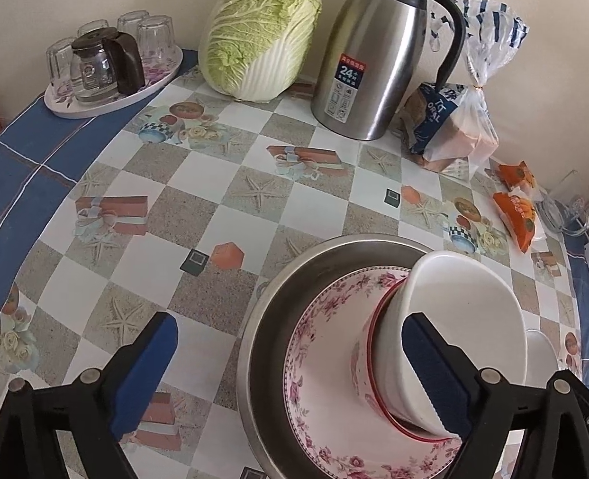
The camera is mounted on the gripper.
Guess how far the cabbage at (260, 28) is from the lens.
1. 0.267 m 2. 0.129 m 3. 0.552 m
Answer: 1
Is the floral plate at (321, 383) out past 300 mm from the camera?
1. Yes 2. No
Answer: 2
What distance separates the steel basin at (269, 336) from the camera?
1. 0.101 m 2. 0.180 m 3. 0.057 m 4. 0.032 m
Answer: 2
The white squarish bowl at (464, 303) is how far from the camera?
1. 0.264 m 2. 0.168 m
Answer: 2
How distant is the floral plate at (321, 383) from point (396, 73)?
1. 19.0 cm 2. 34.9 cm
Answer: 2
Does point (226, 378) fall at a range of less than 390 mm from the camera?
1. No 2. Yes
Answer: 2
